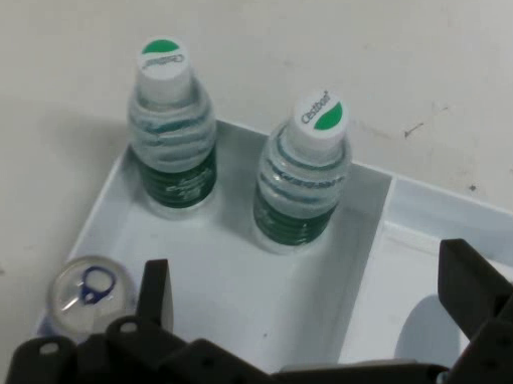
[request] Split the photo with one vertical cut so the white-and-green cap at (164, 74) and the bottle at (305, 160) land in different parts: is the bottle at (305, 160) in the left or right part?
[reply] right
[request] To set a cup at the far left of the pair in the image, next to which object should it go, the bottle at (305, 160) or the white-and-green cap at (164, 74)?
[reply] the white-and-green cap
